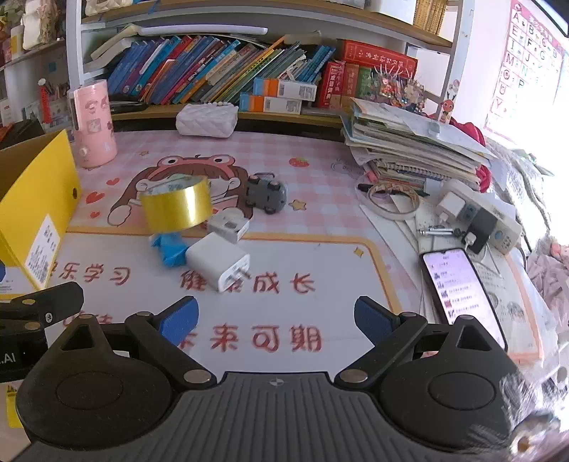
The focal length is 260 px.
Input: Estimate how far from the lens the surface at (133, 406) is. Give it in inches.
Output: I'd say 1.6 inches.
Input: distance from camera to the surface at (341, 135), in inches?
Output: 23.1 inches from the camera.
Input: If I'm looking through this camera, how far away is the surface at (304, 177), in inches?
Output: It's 17.2 inches away.
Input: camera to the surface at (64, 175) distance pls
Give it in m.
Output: 0.282 metres or so.
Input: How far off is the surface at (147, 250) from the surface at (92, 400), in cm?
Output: roughly 26.5 centimetres
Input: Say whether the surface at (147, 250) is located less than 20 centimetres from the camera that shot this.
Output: No.
